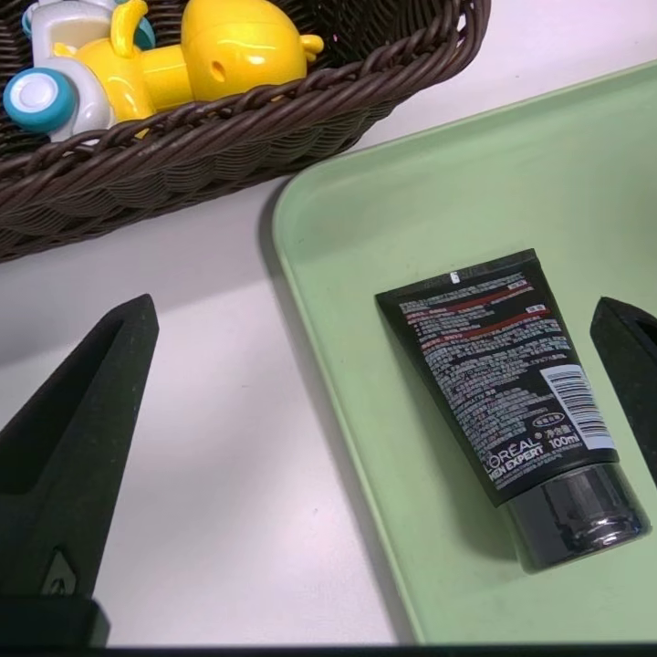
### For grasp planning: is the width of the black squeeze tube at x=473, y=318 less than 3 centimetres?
No

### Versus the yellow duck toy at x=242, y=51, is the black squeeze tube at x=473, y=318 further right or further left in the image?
Right

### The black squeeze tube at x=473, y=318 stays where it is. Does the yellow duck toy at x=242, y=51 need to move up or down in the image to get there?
Down

